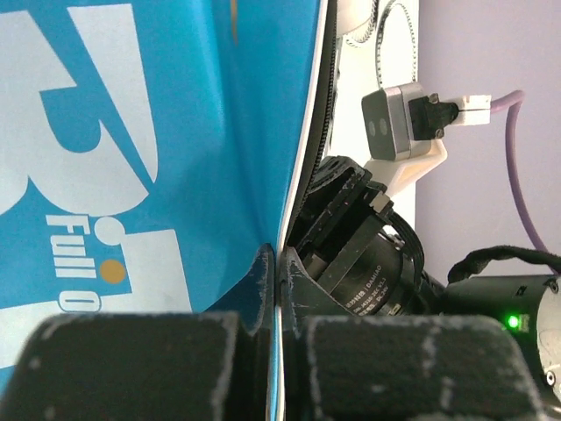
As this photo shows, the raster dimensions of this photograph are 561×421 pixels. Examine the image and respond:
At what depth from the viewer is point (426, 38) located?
815 millimetres

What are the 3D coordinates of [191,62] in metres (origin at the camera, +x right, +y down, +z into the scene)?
(-0.037, -0.060, 0.136)

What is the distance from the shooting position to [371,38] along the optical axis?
1.852 ft

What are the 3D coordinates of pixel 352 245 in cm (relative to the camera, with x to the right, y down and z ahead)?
(3.7, 1.7, 18.5)

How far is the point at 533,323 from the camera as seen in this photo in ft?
0.501

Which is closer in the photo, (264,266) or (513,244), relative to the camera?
(264,266)

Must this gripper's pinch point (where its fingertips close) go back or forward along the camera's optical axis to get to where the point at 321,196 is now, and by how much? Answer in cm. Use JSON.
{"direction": "forward", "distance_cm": 4.8}

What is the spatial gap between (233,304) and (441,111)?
0.567 feet

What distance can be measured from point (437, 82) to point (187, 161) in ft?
2.718

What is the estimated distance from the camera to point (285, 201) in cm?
13.6

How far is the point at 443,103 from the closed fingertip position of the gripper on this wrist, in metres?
0.134

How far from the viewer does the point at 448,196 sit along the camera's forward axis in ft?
2.644

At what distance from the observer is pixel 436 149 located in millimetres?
210

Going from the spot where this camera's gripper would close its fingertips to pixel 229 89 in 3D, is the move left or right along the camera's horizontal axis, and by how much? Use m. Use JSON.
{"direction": "left", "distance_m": 0.020}

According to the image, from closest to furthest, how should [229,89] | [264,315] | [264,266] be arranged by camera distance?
1. [264,315]
2. [264,266]
3. [229,89]

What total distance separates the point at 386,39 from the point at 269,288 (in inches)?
25.57

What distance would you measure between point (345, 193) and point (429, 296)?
8.5cm

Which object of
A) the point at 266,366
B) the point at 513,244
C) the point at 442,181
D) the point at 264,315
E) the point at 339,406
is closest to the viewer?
the point at 339,406

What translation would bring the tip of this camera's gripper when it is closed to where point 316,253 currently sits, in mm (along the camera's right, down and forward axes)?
(20, 5, 39)

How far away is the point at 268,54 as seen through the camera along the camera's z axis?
0.406ft

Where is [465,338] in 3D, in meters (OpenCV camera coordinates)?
(0.018, 0.012, 0.033)

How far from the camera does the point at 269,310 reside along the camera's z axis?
0.082 meters

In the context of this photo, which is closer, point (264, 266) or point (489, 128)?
point (264, 266)

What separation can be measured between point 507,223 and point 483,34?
16.50 inches

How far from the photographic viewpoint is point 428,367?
0.031m

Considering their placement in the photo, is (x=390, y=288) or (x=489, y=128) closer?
(x=390, y=288)

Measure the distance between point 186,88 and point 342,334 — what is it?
13.1cm
